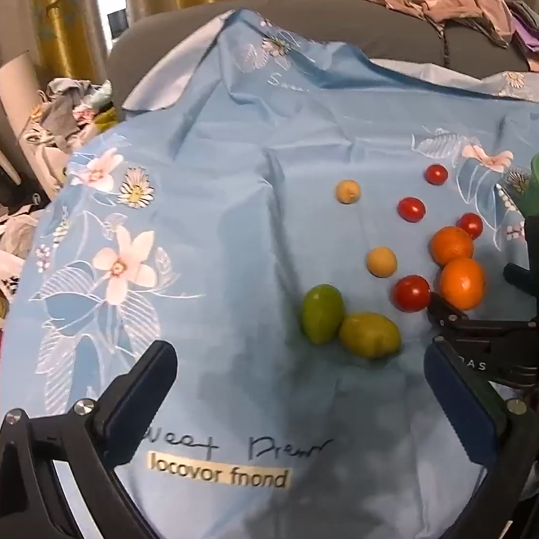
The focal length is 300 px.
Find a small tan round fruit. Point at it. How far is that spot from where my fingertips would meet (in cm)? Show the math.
Where the fingertips would meet: pixel (303, 336), depth: about 13.1 cm
Small tan round fruit: pixel (382, 262), depth: about 25.2 cm
Forward = object depth - fingertip depth = 25.2 - 13.1 = 12.1 cm
Right of the fingertips: about 6.8 cm
Down from the fingertips: about -3.2 cm
Total distance = sqrt(forward^2 + right^2 + down^2) = sqrt(12.1^2 + 6.8^2 + (-3.2)^2) = 14.2 cm
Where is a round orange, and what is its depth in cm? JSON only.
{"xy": [463, 280], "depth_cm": 21.4}
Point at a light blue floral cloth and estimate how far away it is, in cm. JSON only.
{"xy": [191, 229], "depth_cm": 28.8}
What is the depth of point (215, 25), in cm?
41.9
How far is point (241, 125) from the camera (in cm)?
41.6
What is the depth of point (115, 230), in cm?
28.2
